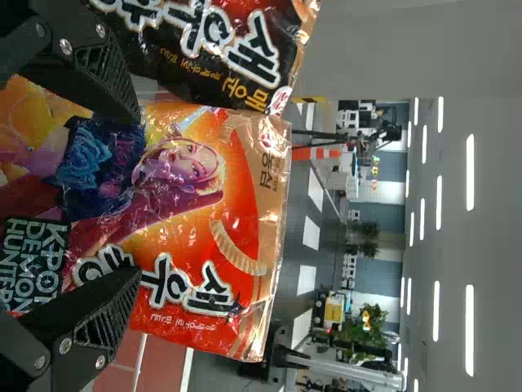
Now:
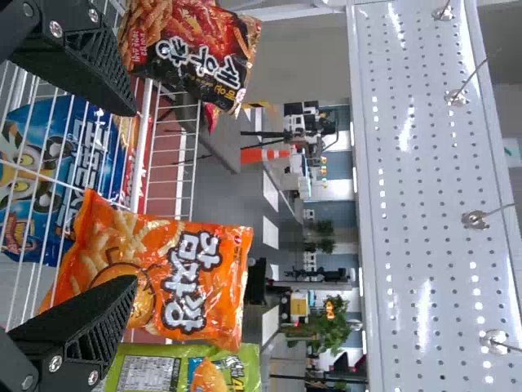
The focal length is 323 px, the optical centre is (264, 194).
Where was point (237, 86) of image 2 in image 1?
[274, 81]
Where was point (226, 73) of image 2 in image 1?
[250, 50]
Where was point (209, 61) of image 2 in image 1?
[212, 22]
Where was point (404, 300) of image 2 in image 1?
out of view
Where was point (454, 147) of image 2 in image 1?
out of view
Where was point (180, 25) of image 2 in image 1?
out of view
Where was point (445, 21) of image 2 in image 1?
out of view
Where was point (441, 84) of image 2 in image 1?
out of view
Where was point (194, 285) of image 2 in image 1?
out of view
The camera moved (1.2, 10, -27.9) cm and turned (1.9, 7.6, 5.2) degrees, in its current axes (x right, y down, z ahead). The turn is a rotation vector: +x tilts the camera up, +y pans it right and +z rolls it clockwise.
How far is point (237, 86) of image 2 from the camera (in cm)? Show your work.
Same point in image 1: (274, 81)
Lens distortion: small
Corrected for the turn = (274, 81) rotated by (-1.9, -7.6, -5.2) degrees = (221, 94)
Disparity in x = 221 - 237 = -16 px
Pixels from centre = 221 - 264 = -43 px
Depth = (focal length * move right - pixels from centre * move ahead) / disparity = (323 * 1.2 - (-43) * (-27.9)) / (-16) = (387.6 - 1199.7) / (-16) = -812.1 / (-16) = 50.8 cm
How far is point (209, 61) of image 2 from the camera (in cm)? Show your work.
Same point in image 1: (212, 22)
Lens distortion: small
Corrected for the turn = (212, 22) rotated by (-1.9, -7.6, -5.2) degrees = (153, 37)
Disparity in x = 153 - 209 = -56 px
Pixels from centre = 153 - 264 = -111 px
Depth = (focal length * move right - pixels from centre * move ahead) / disparity = (323 * 1.2 - (-111) * (-27.9)) / (-56) = (387.6 - 3096.9) / (-56) = -2709.3 / (-56) = 48.4 cm
